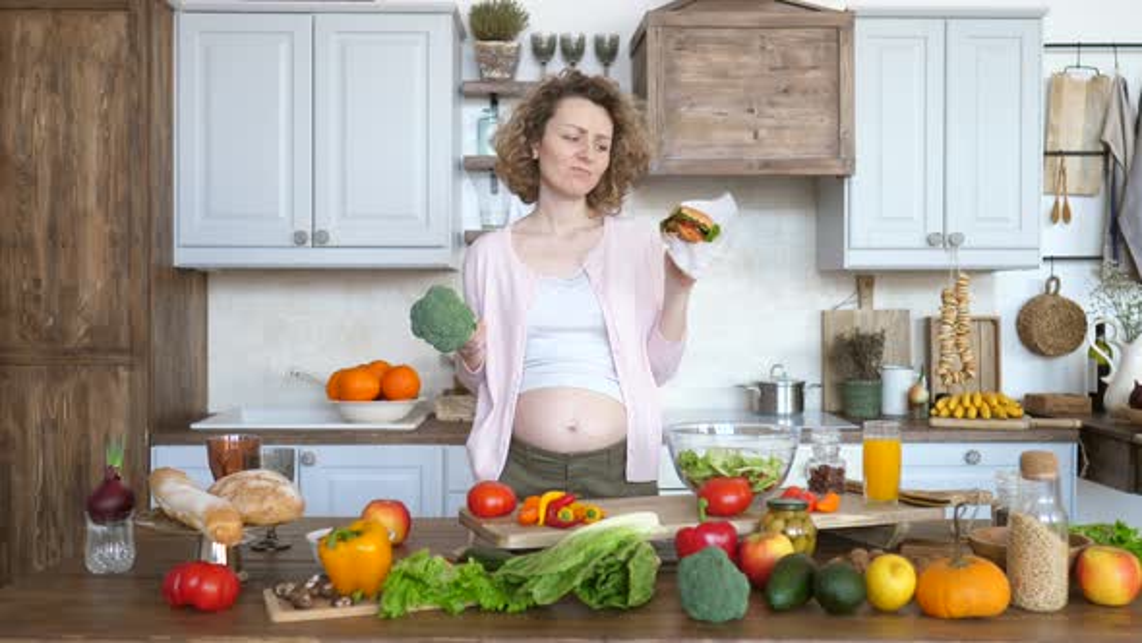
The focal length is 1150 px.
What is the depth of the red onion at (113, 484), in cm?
181.6
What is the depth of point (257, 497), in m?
1.746
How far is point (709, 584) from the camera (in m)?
1.481
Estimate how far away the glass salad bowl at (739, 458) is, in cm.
197.6
